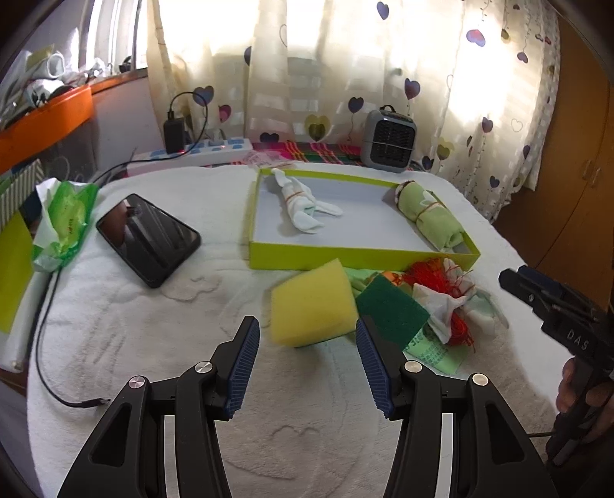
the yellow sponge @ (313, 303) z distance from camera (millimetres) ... 160
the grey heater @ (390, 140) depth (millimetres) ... 422
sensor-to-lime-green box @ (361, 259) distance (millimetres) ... 220
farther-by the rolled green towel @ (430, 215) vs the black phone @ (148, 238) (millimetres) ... 65
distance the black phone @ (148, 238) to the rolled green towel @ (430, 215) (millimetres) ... 342
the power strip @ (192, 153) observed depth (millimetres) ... 372
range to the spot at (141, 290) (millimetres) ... 183
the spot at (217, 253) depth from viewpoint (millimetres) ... 230
